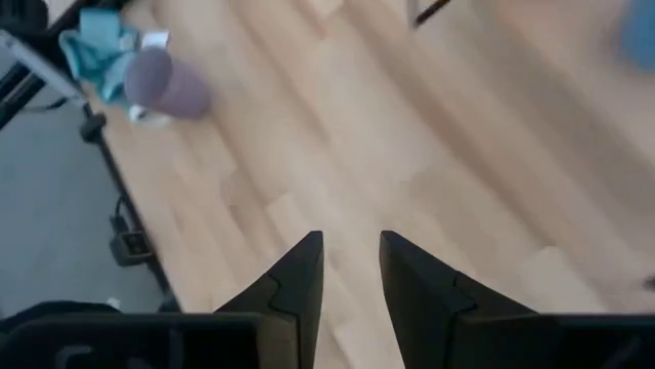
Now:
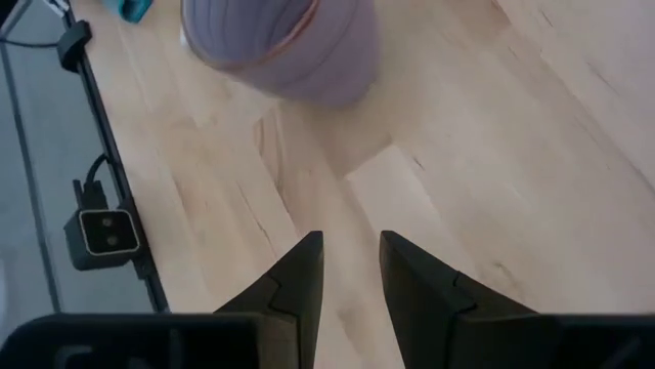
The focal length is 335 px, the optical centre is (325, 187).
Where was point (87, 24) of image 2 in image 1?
[103, 116]
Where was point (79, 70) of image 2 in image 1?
[96, 141]
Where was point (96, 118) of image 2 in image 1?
[113, 175]
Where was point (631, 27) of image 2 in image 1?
[370, 148]
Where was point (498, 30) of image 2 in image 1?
[327, 144]
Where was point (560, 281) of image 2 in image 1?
[350, 248]
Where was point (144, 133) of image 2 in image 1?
[150, 186]
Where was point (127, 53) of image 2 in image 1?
[135, 136]
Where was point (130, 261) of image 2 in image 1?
[144, 263]
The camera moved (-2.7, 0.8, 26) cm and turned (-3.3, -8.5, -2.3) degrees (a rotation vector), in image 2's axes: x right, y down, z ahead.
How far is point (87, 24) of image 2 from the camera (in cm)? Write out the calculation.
Same point in image 1: (103, 116)
Lens distortion: small
Without the rotation = (103, 116) rotated by (3.3, 8.5, 2.3) degrees = (169, 95)
Disparity in x = 169 - 87 = 82 px
Pixels from centre = 169 - 325 = -156 px
Depth = (focal length * move right - pixels from centre * move ahead) / disparity = (335 * (-2.7) - (-156) * 26) / 82 = (-904.5 - (-4056)) / 82 = 3151.5 / 82 = 38.4 cm
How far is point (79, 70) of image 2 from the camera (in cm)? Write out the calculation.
Same point in image 1: (96, 141)
Lens distortion: small
Without the rotation = (96, 141) rotated by (3.3, 8.5, 2.3) degrees = (163, 118)
Disparity in x = 163 - 79 = 84 px
Pixels from centre = 163 - 325 = -162 px
Depth = (focal length * move right - pixels from centre * move ahead) / disparity = (335 * (-2.7) - (-162) * 26) / 84 = (-904.5 - (-4212)) / 84 = 3307.5 / 84 = 39.4 cm
